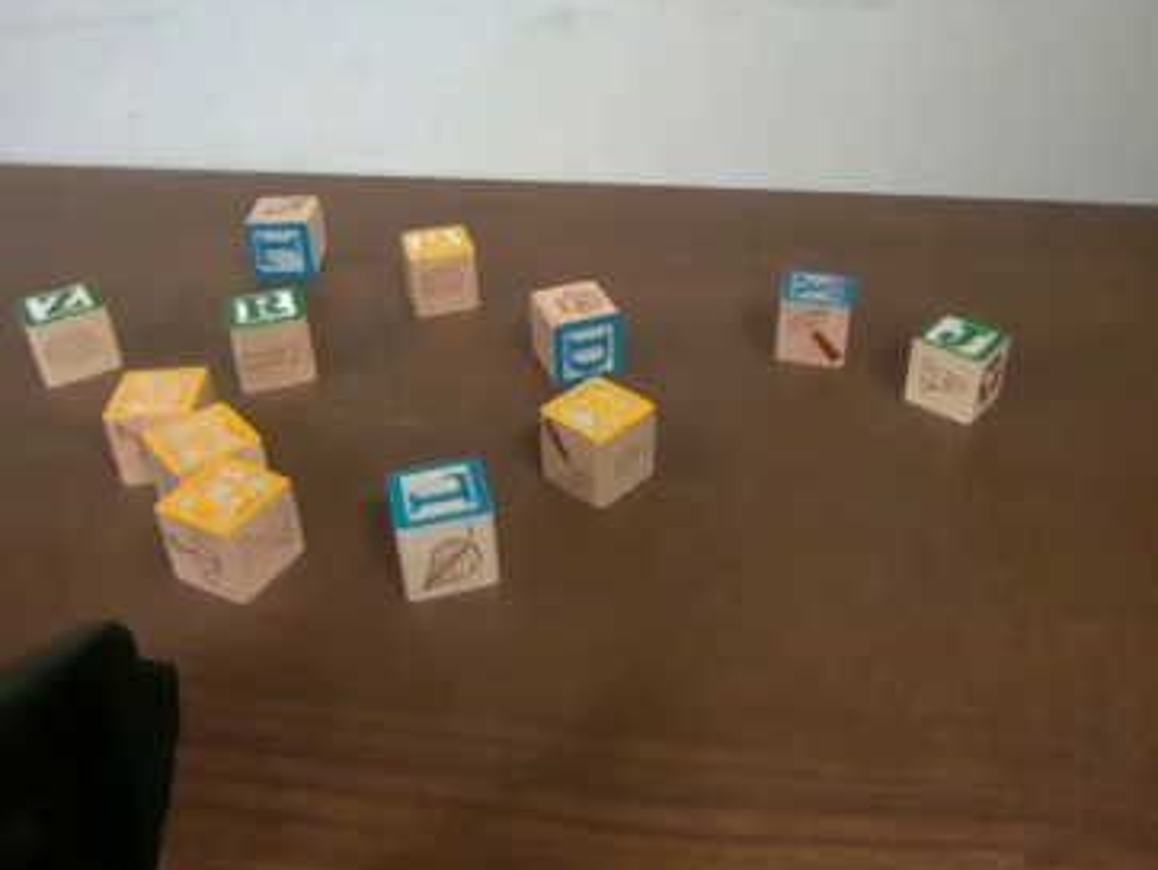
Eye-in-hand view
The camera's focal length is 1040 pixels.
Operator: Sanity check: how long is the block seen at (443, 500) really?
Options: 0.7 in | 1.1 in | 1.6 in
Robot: 1.6 in
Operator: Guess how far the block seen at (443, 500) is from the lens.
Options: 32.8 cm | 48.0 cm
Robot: 32.8 cm
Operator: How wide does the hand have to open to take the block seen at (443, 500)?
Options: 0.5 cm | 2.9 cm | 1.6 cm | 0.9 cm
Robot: 2.9 cm
